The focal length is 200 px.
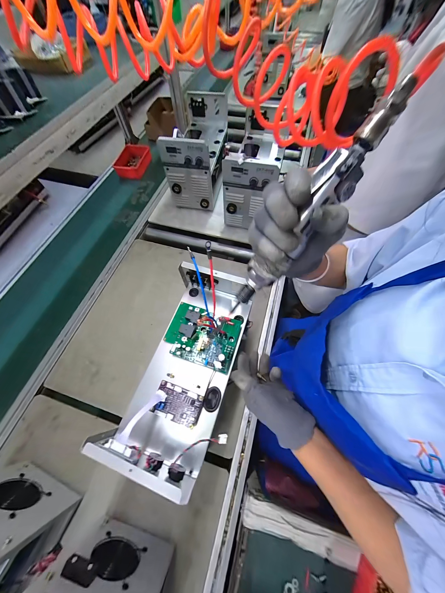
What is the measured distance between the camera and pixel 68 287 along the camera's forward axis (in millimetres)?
827

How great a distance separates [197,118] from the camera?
2.876 feet

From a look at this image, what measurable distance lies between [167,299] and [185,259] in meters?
0.184

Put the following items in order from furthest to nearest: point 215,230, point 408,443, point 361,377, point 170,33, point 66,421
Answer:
point 215,230, point 66,421, point 170,33, point 361,377, point 408,443

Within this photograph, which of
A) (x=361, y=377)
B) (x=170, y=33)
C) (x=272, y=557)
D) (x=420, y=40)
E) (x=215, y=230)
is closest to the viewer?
(x=361, y=377)

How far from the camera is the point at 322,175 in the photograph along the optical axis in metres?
0.179

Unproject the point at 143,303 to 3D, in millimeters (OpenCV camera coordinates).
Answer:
(-291, 28, 719)

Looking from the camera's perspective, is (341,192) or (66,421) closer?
(341,192)

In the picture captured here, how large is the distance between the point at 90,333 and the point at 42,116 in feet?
2.024

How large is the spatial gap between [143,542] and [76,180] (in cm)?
143.1

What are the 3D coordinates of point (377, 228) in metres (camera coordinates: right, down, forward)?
(0.293, -0.129, 0.369)

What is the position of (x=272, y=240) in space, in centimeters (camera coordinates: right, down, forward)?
(5.0, -5.6, 19.6)

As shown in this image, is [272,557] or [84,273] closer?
[272,557]

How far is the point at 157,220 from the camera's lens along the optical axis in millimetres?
884

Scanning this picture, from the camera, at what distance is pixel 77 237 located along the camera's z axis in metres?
0.872

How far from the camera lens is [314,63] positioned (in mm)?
892

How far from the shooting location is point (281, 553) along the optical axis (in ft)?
1.355

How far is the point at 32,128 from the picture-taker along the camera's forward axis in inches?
19.23

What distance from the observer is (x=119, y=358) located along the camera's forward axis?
61.6 cm

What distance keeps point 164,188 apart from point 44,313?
748mm

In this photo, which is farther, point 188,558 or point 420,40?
point 188,558

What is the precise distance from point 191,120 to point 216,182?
0.284 metres

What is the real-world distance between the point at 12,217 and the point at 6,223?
0.038 meters
